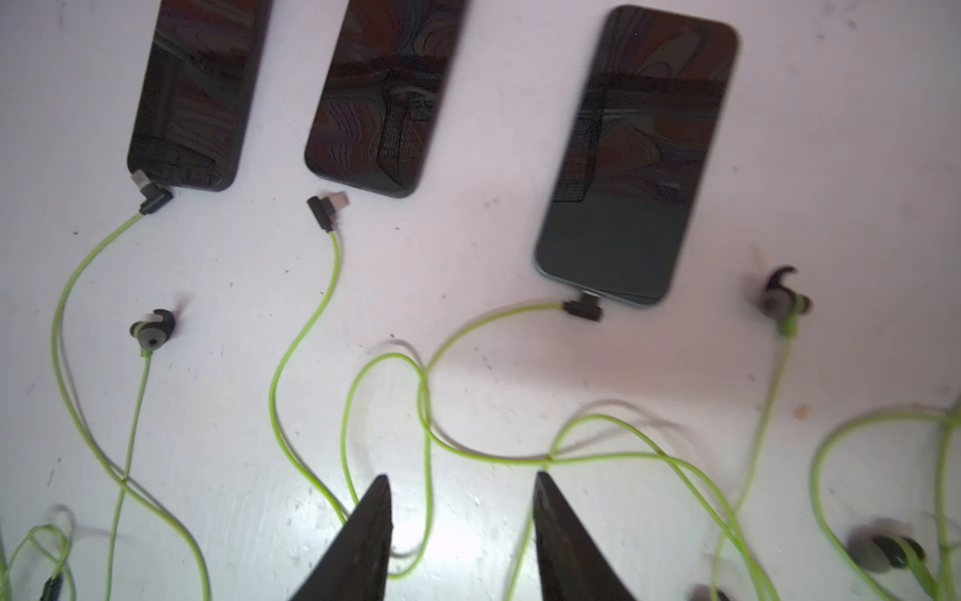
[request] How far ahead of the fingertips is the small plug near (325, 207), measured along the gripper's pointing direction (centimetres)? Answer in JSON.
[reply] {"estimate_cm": 13.6}
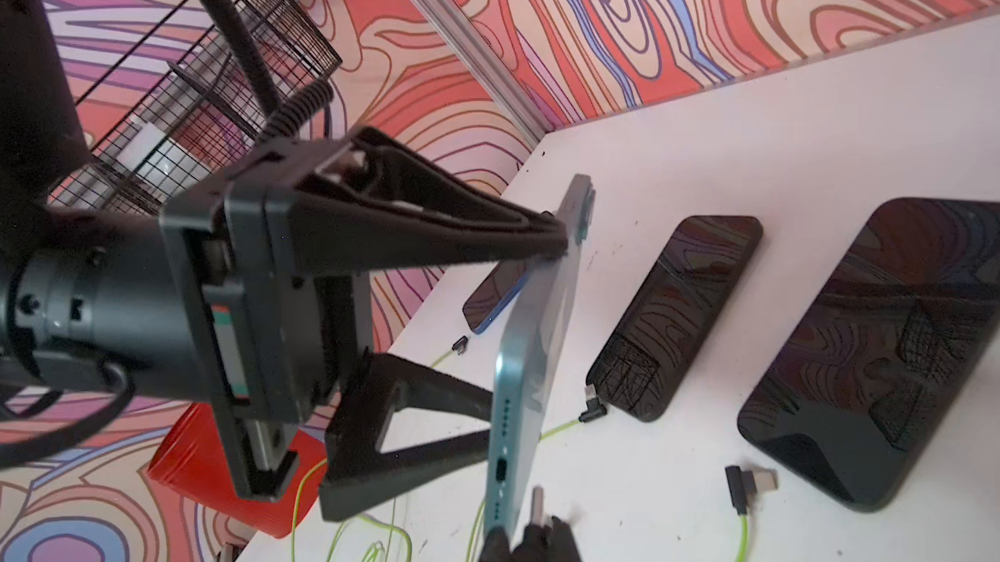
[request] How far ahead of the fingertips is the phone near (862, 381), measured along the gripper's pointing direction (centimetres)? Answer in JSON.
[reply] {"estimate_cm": 11.7}
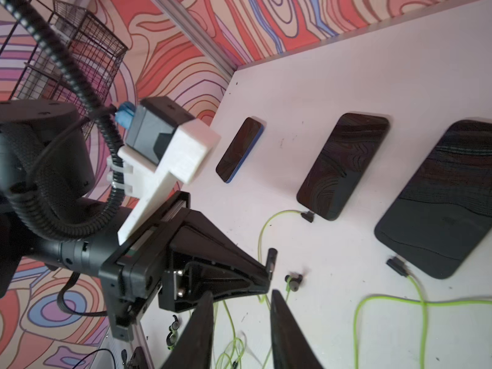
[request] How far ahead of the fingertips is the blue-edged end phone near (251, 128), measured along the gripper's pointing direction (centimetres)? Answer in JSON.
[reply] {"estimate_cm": 41.3}
